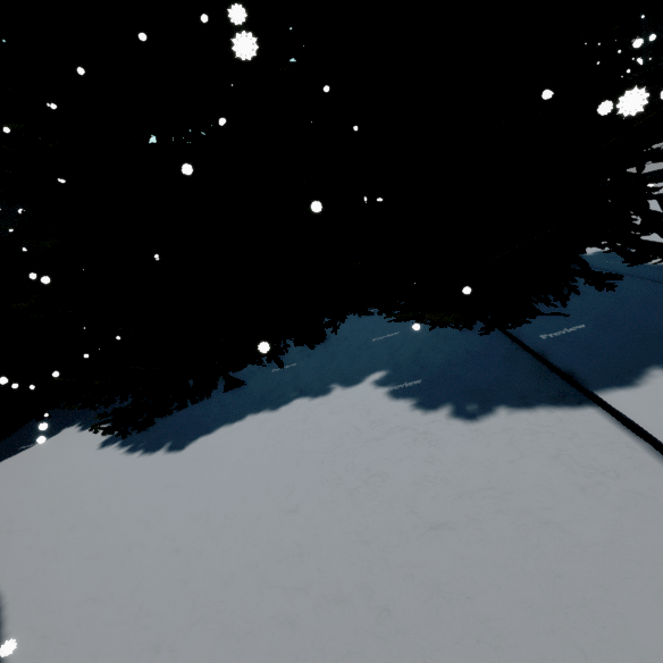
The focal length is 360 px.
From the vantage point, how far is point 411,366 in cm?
663

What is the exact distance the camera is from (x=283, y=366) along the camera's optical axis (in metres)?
8.28

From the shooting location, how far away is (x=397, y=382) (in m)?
6.23

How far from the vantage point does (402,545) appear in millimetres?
3315

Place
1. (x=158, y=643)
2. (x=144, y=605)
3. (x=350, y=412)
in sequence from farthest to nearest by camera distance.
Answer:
(x=350, y=412)
(x=144, y=605)
(x=158, y=643)

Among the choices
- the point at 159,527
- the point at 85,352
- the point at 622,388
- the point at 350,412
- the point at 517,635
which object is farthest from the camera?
the point at 85,352

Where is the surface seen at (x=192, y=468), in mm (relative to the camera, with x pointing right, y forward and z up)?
(-2260, 5812, -2229)

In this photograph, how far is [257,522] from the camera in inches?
164

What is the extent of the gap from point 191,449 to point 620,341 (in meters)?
6.82

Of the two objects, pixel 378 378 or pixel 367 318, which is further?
pixel 367 318

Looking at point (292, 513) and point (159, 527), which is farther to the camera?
point (159, 527)

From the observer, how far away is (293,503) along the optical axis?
4.29 metres

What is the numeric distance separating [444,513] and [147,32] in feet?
29.7

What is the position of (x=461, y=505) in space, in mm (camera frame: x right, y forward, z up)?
(1238, 3511, -1673)

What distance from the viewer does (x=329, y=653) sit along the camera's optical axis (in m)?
2.69

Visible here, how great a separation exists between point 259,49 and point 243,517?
7558 mm

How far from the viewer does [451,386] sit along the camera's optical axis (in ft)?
18.2

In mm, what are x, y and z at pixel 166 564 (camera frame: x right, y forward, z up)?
(-1862, 4022, -2633)

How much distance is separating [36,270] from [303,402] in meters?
7.40

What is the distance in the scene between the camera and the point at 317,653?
2.71 metres

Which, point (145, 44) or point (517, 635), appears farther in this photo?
point (145, 44)

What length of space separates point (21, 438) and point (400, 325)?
1178 centimetres

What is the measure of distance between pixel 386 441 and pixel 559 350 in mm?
2790
